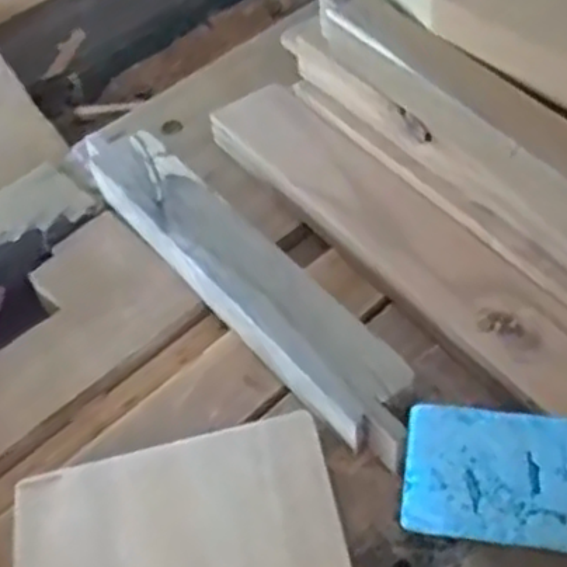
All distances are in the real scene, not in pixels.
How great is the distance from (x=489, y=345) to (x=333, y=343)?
86mm

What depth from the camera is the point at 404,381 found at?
1.481ft

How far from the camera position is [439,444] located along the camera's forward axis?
42.0 centimetres

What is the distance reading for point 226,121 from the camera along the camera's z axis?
2.014 ft

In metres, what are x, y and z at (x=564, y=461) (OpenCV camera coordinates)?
(0.133, 0.084, 0.406)

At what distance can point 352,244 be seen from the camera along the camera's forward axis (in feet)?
1.75

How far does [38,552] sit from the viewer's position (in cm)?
42.9

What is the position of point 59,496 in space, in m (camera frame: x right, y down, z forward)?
(-0.115, 0.109, 0.449)

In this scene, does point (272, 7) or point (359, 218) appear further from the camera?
point (272, 7)

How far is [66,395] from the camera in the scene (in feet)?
1.68

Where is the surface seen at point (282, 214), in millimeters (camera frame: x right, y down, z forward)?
(0, -49, 594)

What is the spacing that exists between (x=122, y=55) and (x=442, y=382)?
0.58m

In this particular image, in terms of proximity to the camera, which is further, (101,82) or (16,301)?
(101,82)

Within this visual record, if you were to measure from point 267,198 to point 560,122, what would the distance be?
217 millimetres

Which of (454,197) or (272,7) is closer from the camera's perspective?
(454,197)

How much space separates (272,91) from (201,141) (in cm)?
6.7

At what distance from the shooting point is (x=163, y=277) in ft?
1.83

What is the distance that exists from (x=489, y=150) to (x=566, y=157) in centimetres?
4.9

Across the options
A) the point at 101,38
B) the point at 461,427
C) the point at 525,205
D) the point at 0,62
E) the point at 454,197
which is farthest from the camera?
the point at 101,38

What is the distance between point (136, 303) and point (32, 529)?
6.26 inches

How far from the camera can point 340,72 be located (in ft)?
1.91

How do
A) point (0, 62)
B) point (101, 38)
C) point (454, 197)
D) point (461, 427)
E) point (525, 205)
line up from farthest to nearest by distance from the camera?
point (101, 38) > point (0, 62) > point (454, 197) > point (525, 205) > point (461, 427)

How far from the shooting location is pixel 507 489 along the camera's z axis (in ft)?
1.35
